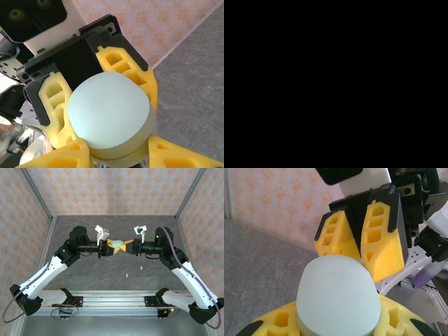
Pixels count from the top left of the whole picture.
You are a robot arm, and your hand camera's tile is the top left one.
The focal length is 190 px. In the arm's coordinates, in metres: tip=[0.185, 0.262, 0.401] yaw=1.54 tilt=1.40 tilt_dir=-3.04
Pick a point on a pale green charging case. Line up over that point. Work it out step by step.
Pale green charging case: pixel (110, 115)
Where the gripper would land: (121, 146)
Error right in the image: about 0.005 m (as if seen from straight overhead; perspective puts the point's pixel left of the landing spot)
Error up in the image: about 0.007 m
Image right, in the arm's axes = (cos(yaw), sin(yaw)) = (cos(1.54), sin(1.54)) = (0.031, 1.000)
Image up, in the arm's axes = (-sin(yaw), cos(yaw)) = (-1.000, 0.031)
Move = error right * image right + error up * image up = 0.005 * (0.031, 1.000) + 0.007 * (-1.000, 0.031) = (-0.007, 0.005) m
Goal = tip + move = (0.185, 0.262) + (-0.007, 0.005) = (0.178, 0.267) m
Length of the move = sqrt((-0.007)^2 + 0.005^2) = 0.009 m
Already lined up (within 0.02 m)? 0.009 < 0.02, so yes
